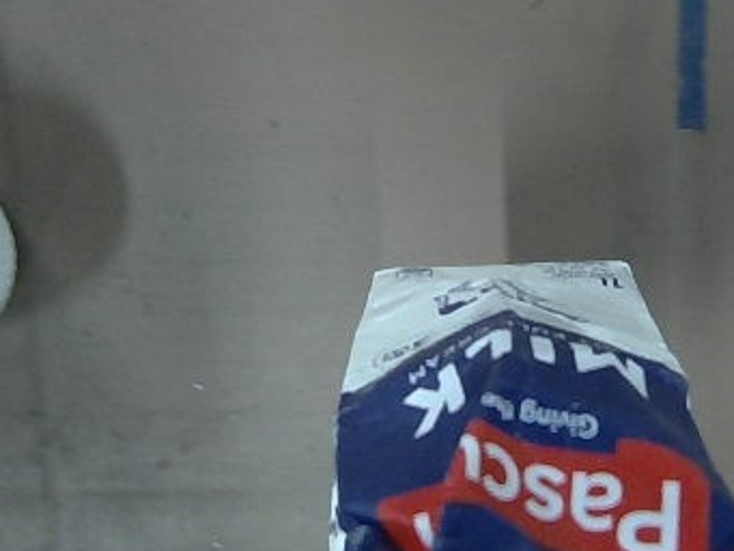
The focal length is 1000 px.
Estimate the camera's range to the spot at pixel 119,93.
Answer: About 37.7 cm.
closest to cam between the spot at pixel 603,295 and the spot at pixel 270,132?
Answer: The spot at pixel 603,295.
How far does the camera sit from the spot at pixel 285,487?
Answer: About 40.3 cm.
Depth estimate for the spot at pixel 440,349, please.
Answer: About 18.0 cm.
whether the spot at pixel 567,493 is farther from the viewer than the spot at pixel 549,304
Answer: No.
